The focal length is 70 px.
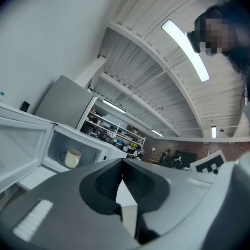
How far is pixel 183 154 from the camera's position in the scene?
116.79 inches

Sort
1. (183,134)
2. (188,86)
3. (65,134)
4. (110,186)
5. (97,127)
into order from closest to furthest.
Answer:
(110,186) → (65,134) → (188,86) → (97,127) → (183,134)

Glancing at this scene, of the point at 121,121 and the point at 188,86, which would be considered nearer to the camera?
the point at 188,86

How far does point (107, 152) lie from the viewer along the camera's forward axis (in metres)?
0.358

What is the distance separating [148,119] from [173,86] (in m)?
2.190

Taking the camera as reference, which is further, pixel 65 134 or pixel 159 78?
pixel 159 78

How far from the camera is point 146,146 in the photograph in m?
4.358

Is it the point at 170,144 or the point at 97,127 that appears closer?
the point at 97,127

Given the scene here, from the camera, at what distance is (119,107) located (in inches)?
114.21

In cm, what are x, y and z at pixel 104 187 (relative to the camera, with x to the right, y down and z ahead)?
(-2.2, 6.9, 6.6)

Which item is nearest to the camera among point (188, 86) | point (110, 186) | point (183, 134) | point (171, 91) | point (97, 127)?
point (110, 186)

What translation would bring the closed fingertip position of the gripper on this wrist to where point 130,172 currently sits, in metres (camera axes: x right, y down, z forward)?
(0.000, 0.012, -0.020)

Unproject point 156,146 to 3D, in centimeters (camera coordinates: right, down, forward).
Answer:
(184.8, 126.2, 398.8)

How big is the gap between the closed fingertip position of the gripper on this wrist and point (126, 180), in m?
0.036

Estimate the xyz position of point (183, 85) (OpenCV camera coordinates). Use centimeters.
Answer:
(139.5, -94.1, 134.7)

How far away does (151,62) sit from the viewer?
1.242 m

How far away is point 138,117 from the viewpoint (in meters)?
3.844

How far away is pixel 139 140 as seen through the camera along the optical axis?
11.717 ft

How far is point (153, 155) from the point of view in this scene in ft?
12.618

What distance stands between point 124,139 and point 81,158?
123.80 inches

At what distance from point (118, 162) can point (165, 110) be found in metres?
2.927

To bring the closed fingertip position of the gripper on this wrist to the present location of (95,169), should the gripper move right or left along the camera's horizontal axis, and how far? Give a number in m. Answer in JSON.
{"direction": "left", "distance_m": 0.038}

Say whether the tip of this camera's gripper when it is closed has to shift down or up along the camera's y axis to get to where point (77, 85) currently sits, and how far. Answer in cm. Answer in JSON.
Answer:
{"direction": "up", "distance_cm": 48.5}

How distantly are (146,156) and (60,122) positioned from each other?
4.344 meters

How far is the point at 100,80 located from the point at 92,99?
6.582ft

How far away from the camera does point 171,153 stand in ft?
11.030

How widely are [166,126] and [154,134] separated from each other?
92.5 cm
